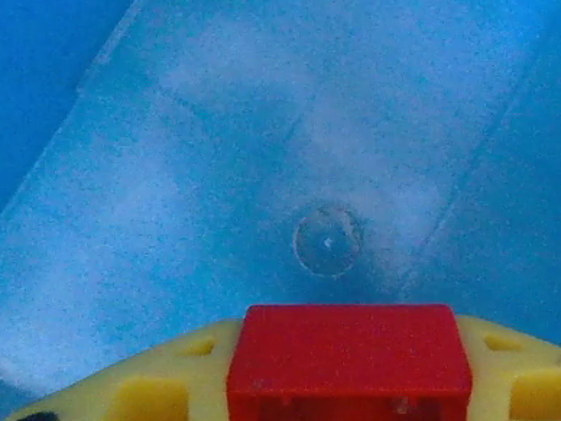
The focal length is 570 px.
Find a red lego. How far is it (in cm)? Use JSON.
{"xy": [352, 382], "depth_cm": 6.3}
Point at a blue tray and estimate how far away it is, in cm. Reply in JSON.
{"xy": [353, 109], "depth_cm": 12.9}
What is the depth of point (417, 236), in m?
0.132
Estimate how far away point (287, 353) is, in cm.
6.8
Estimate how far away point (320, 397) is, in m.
0.063
